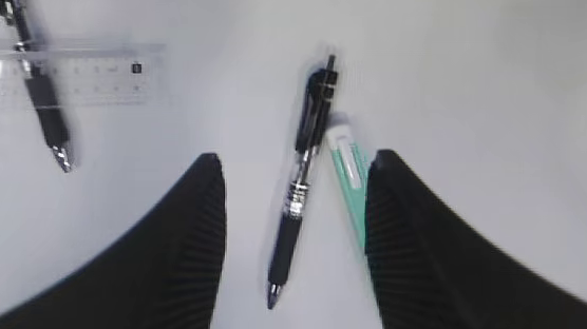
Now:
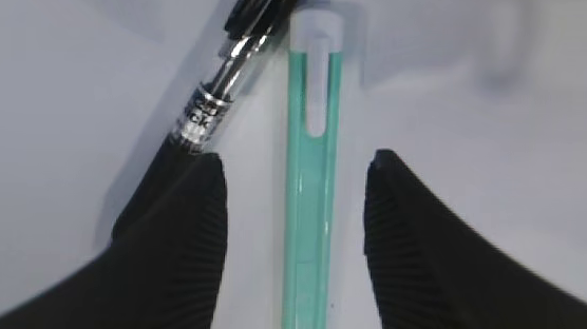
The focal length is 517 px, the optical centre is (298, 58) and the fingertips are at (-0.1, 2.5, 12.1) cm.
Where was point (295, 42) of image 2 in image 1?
[331, 145]
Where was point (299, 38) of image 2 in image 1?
[333, 142]
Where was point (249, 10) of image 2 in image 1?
[304, 136]
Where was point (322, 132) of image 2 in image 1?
[360, 186]
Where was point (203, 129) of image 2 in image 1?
[300, 203]
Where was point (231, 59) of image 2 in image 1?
[303, 162]
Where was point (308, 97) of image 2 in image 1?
[347, 170]
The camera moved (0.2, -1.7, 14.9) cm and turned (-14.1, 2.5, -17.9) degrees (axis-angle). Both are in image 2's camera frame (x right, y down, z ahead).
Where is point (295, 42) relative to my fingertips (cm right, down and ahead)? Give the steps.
Same point in image 1: (331, 145)
Lens distortion: small, but the shift is too small to rely on once the turn is undone
Depth ≈ 14.3 cm
Right of the camera = (x - centre x) · depth / focal length = (295 - 298) · 14.3 / 517 = -0.1 cm
Down from the camera = (y - centre y) · depth / focal length = (42 - 58) · 14.3 / 517 = -0.4 cm
Offset = (right, down, depth) - fingertips = (-0.1, -0.4, 14.3) - (-0.1, 2.5, 12.1) = (0.0, -2.9, 2.2) cm
Between the fingers? no
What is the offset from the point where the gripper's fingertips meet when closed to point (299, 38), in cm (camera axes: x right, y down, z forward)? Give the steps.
Same point in image 1: (333, 142)
Lens distortion: small, but the shift is too small to rely on once the turn is undone
Depth ≈ 14.3 cm
Right of the camera = (x - centre x) · depth / focal length = (299 - 298) · 14.3 / 517 = 0.0 cm
Down from the camera = (y - centre y) · depth / focal length = (38 - 58) · 14.3 / 517 = -0.6 cm
Offset = (right, down, depth) - fingertips = (0.0, -0.6, 14.3) - (-0.1, 2.5, 12.1) = (0.1, -3.1, 2.2) cm
Between the fingers? no
